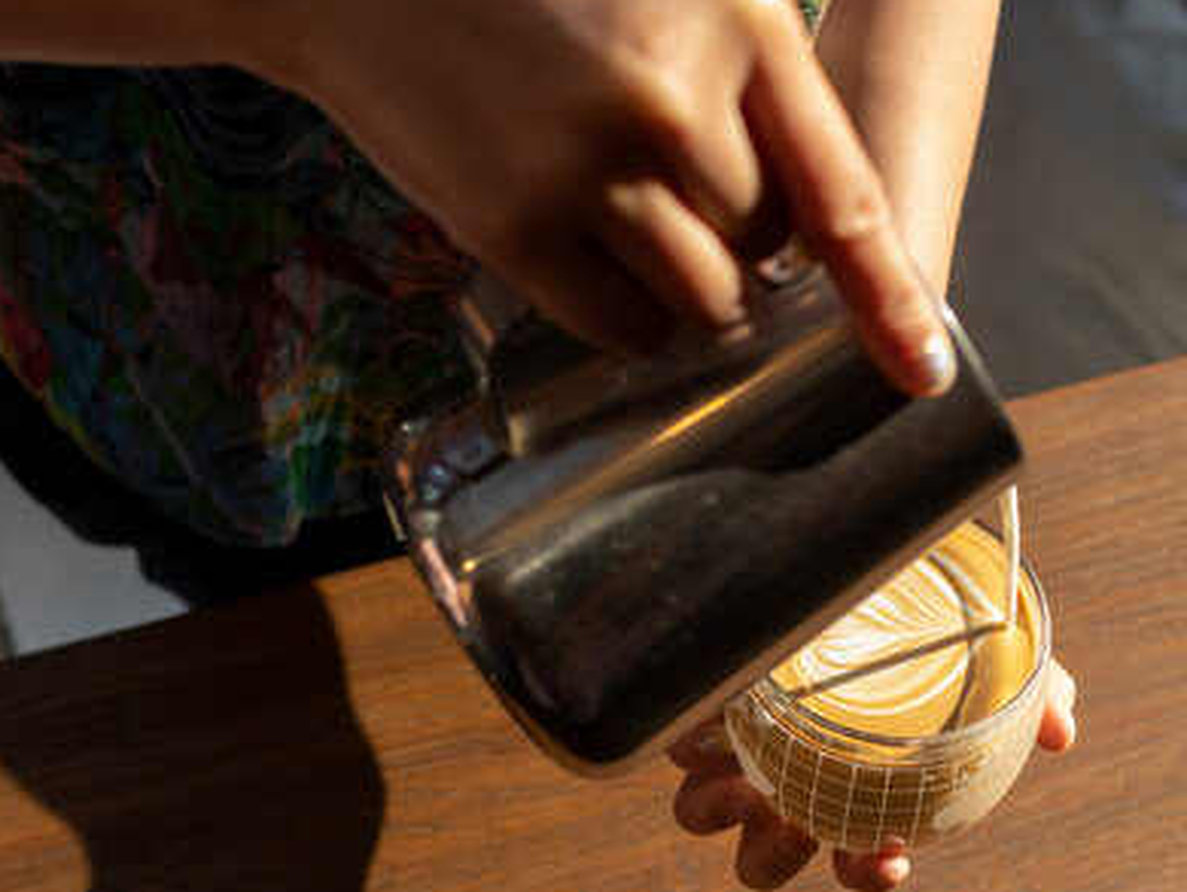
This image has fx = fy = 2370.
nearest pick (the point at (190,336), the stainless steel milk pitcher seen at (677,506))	the stainless steel milk pitcher seen at (677,506)
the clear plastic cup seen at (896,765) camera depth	22 inches
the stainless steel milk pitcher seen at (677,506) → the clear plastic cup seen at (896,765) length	4 inches
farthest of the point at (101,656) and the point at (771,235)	the point at (101,656)
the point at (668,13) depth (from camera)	17 inches
